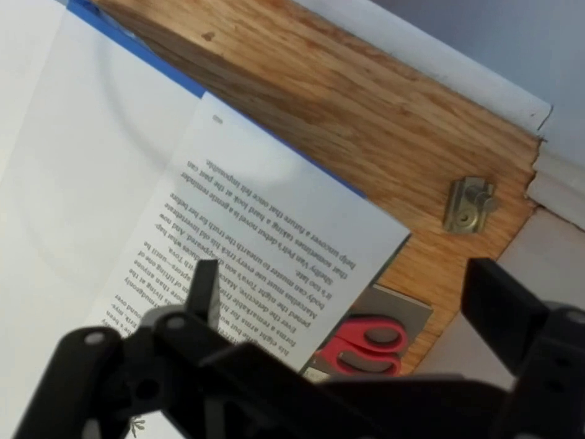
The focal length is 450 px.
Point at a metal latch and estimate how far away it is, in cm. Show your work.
Position in the image: (467, 211)
Opposite edges: (465, 233), (477, 176)
Size in the image = sqrt((477 - 465)^2 + (233 - 176)^2) = 58 px
True size ≈ 3.5 cm
Distance from the camera = focal length * true size / size in the image = 450 * 3.5 / 58 = 27.2 cm
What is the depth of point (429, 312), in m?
0.293
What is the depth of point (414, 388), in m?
0.093
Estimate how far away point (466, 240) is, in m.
0.279
